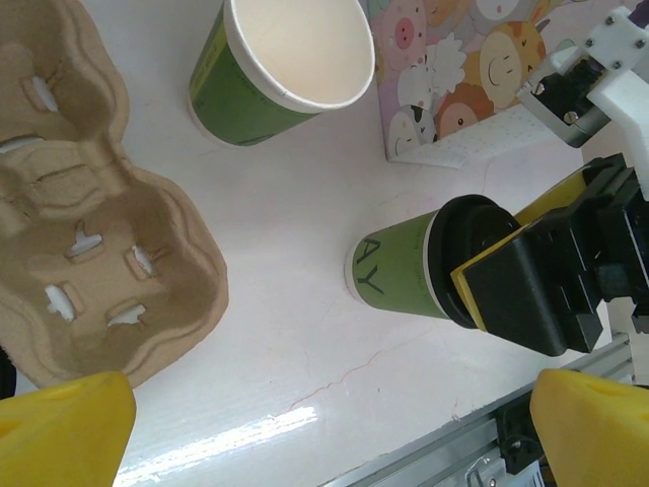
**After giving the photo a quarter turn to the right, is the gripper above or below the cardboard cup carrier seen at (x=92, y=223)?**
below

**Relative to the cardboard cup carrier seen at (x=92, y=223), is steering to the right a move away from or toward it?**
away from

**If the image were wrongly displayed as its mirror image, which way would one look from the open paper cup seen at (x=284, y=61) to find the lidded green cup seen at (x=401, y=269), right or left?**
left

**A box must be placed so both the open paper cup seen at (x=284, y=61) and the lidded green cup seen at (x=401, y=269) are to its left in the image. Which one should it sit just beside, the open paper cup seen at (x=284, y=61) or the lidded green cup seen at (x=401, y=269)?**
the lidded green cup

